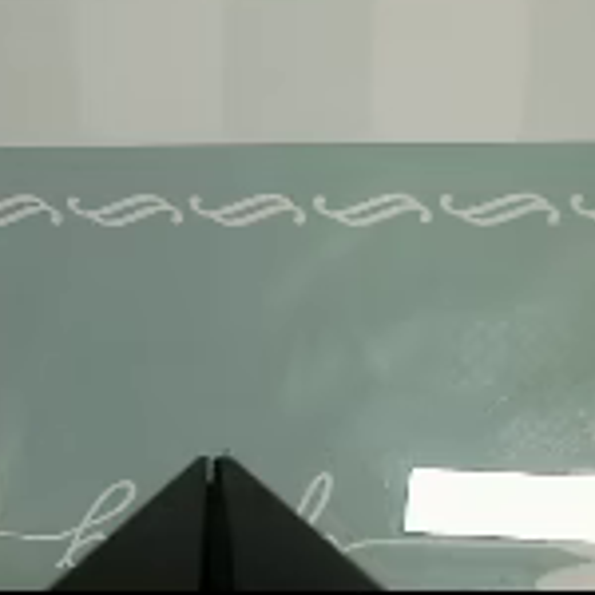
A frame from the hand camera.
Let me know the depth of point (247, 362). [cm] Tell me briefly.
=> From the viewpoint of this photo, point (247, 362) is 29.9 cm away.
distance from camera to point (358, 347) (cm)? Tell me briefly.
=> Measured from the camera, point (358, 347) is 29.8 cm away.
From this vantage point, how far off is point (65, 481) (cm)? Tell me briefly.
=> Looking through the camera, point (65, 481) is about 31.5 cm away.
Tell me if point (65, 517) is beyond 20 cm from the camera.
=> Yes.
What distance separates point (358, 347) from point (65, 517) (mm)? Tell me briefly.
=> The distance from point (358, 347) to point (65, 517) is 123 mm.
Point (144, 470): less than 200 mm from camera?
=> No.
